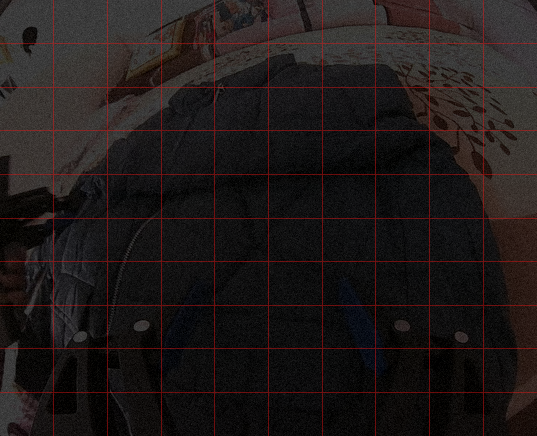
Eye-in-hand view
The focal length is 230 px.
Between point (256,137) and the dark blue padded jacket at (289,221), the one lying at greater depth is point (256,137).
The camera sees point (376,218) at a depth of 13 cm.
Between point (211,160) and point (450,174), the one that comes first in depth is point (450,174).
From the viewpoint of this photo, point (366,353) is 7 cm away.
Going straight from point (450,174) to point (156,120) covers 45 cm.
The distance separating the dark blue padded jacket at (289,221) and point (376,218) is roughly 5 cm.
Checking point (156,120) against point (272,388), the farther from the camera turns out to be point (156,120).
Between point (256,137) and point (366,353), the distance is 18 cm.
